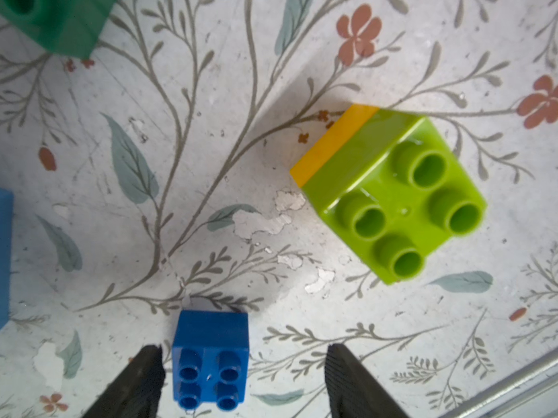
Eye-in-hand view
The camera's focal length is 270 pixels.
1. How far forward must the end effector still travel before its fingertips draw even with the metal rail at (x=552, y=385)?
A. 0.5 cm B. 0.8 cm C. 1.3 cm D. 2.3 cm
D.
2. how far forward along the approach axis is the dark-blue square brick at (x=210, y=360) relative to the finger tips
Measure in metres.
0.007 m
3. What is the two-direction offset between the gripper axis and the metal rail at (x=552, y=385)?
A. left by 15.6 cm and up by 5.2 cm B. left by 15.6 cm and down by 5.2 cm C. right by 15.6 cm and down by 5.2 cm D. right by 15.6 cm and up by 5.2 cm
C.
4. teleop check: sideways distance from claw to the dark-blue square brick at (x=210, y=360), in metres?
Left by 0.016 m
